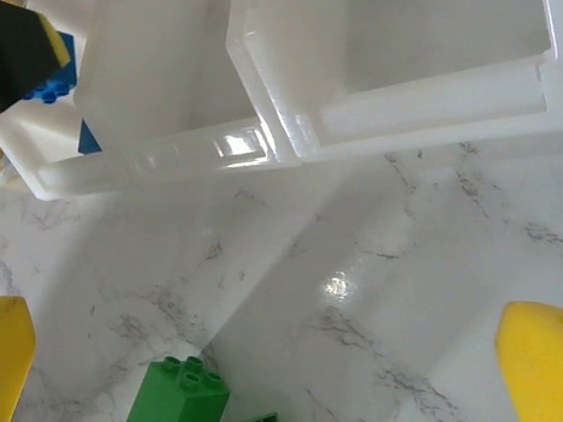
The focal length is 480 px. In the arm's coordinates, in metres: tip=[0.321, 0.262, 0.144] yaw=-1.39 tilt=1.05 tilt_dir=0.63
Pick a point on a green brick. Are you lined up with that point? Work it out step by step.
Green brick: at (179, 392)
Where the gripper would land if it went straight down: (464, 351)
Offset right in the picture ~ -0.125 m
Offset up in the picture ~ -0.016 m
Picture right, in the arm's axes = (cos(yaw), sin(yaw)) = (cos(-1.39), sin(-1.39)) = (0.180, -0.984)
Picture up, in the arm's axes = (-sin(yaw), cos(yaw)) = (0.984, 0.180)
Move = offset right * picture right + offset up * picture up = -0.125 * (0.180, -0.984) + (-0.016) * (0.984, 0.180) = (-0.038, 0.120) m
Target = tip + move = (0.321, 0.262) + (-0.038, 0.120) = (0.283, 0.382) m
Distance to move = sqrt((-0.038)**2 + 0.120**2) = 0.126 m
Lined up (within 0.02 m)? 0.126 >= 0.02, so no
